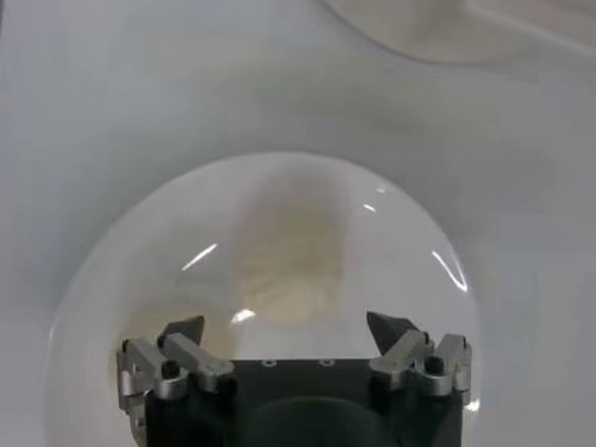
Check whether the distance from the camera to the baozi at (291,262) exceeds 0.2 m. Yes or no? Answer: Yes.
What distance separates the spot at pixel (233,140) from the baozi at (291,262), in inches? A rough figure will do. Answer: 4 in.
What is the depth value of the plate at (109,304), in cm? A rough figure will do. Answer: 25 cm.
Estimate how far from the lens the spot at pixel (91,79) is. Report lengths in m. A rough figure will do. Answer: 0.26 m.
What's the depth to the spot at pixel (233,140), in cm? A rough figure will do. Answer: 28 cm.
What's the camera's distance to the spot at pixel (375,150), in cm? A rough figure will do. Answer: 32 cm.
